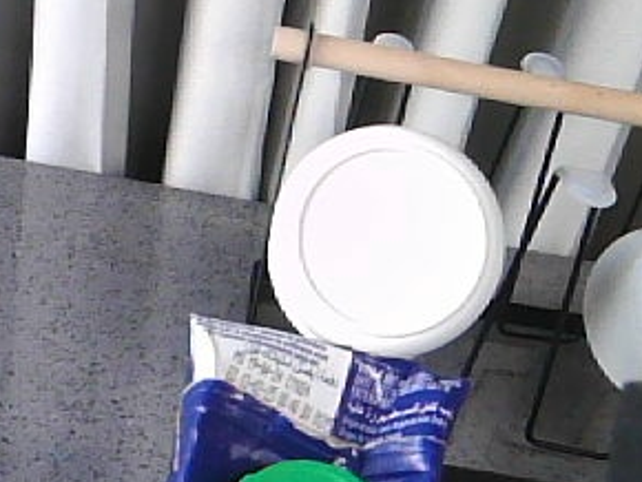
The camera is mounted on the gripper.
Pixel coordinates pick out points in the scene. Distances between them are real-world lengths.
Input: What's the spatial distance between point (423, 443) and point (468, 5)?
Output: 34.5 centimetres
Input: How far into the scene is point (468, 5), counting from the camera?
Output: 53.6 centimetres
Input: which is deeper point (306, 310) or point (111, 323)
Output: point (111, 323)
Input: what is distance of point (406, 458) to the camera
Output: 23.6 centimetres
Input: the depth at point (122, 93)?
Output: 61.5 centimetres
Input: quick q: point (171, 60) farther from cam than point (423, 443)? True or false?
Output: true
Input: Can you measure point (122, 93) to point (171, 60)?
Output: 3.4 centimetres
